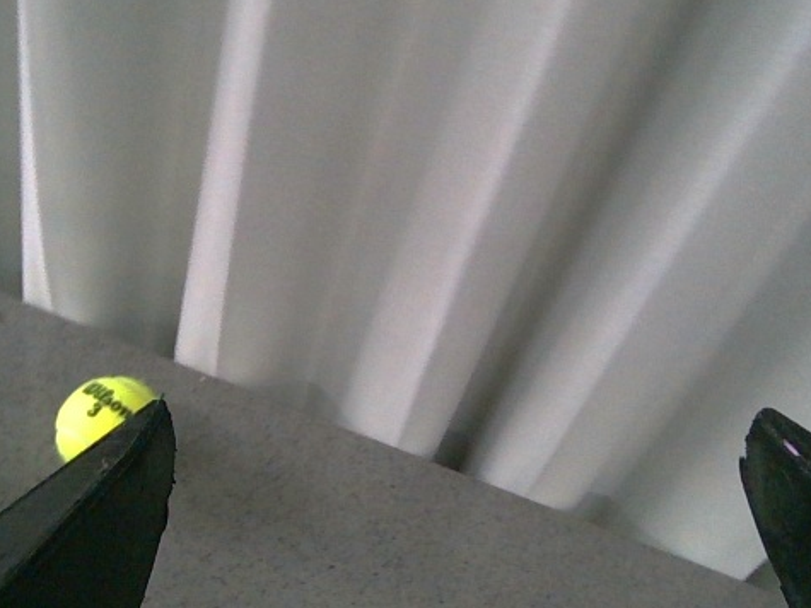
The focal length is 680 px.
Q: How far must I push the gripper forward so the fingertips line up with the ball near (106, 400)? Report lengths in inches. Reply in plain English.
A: 11.3 in.
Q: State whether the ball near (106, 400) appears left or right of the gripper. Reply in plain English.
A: Left, judging by the image.
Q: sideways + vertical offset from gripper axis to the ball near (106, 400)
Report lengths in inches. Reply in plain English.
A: The gripper should go 8.2 in left and 9.6 in down.
